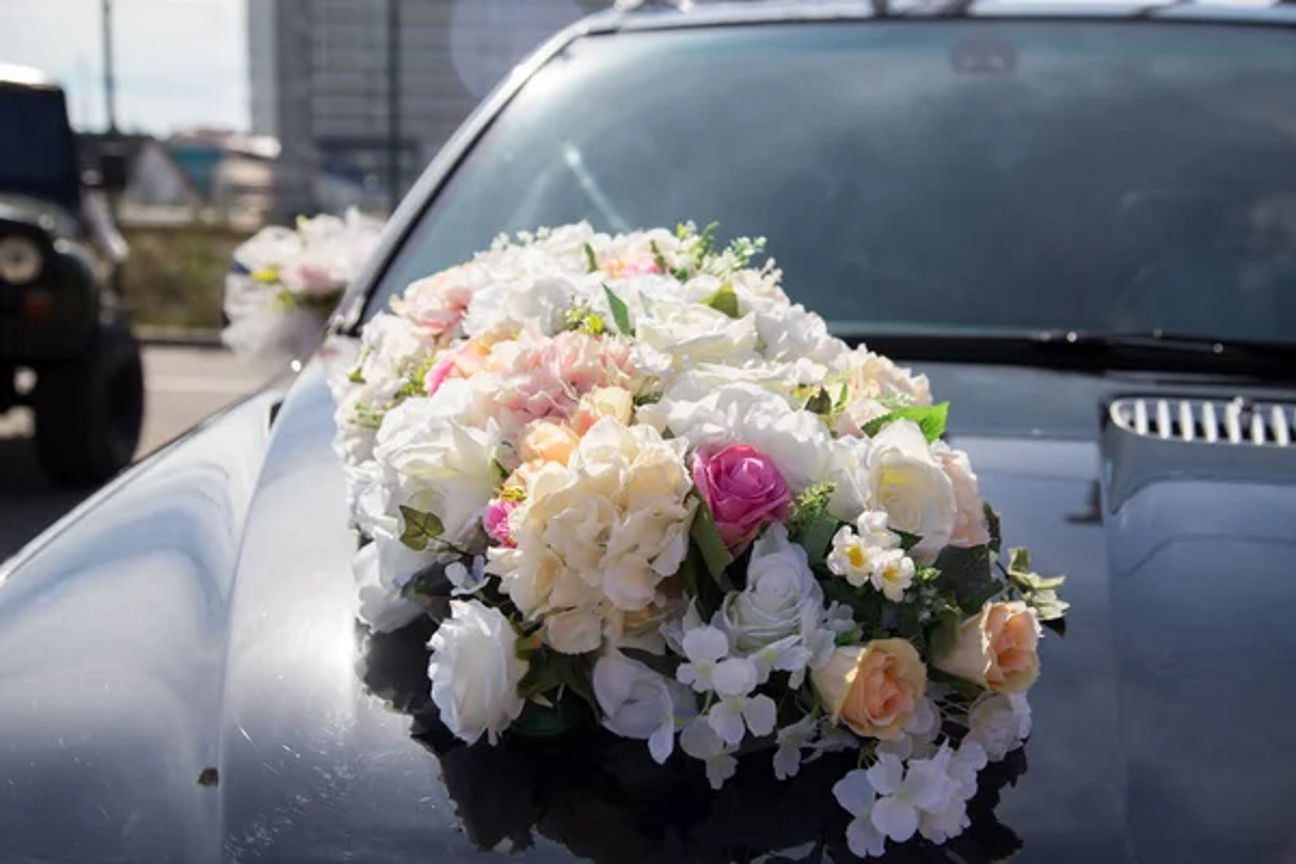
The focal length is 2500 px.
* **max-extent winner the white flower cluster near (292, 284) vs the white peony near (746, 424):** The white flower cluster
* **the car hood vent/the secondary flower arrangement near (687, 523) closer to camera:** The secondary flower arrangement
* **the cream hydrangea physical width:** 0.17 m
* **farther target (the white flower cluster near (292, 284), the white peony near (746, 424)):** The white flower cluster
